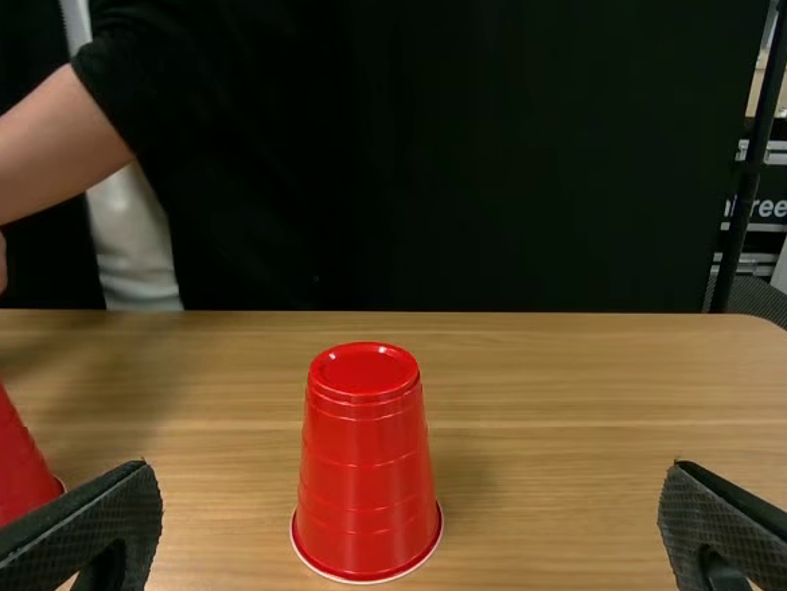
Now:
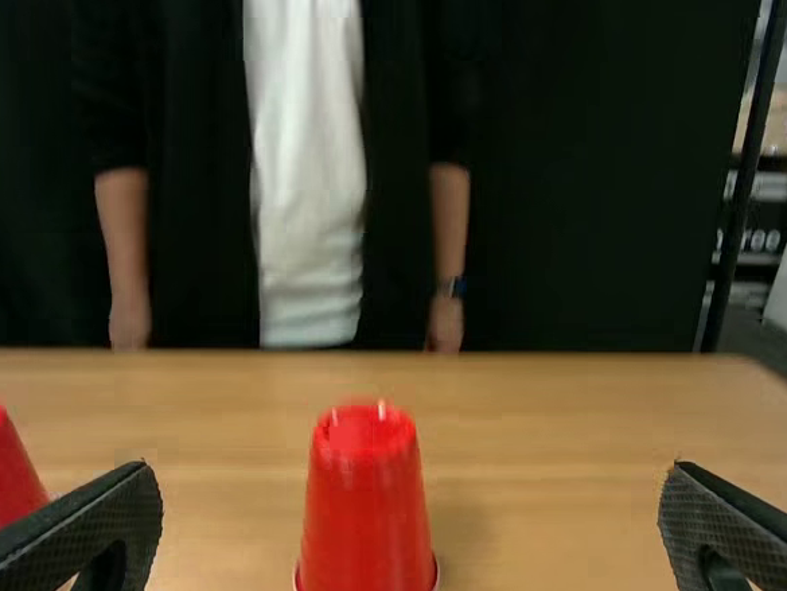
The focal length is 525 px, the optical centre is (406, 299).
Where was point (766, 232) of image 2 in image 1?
[774, 201]
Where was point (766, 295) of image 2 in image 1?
[773, 264]
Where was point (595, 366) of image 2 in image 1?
[603, 324]
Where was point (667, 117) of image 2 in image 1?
[681, 69]
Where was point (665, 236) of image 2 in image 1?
[675, 195]
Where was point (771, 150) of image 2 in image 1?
[784, 112]
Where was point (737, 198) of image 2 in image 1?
[750, 160]
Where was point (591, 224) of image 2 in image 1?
[599, 182]
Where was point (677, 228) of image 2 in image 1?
[688, 187]
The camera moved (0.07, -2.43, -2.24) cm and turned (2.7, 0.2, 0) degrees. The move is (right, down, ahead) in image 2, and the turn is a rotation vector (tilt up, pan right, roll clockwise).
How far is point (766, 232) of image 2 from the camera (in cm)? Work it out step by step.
In image 1: (774, 201)
Lens distortion: small
Without the rotation = (774, 201) rotated by (-2.7, -0.2, 0) degrees = (768, 227)
Disparity in y = 227 - 232 = -5 px, too small to triangulate
Estimated depth ~ 219.6 cm
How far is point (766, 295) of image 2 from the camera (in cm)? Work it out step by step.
In image 1: (773, 264)
Lens distortion: small
Without the rotation = (773, 264) rotated by (-2.7, -0.2, 0) degrees = (770, 289)
Disparity in y = 289 - 295 = -6 px, too small to triangulate
Estimated depth ~ 227.5 cm
